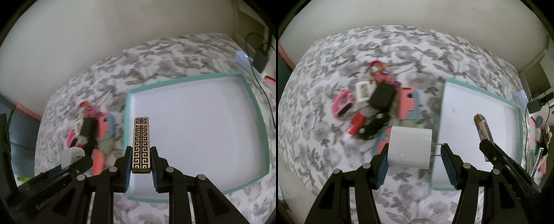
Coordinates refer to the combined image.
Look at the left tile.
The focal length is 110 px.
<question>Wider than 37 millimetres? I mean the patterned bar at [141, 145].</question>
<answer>no</answer>
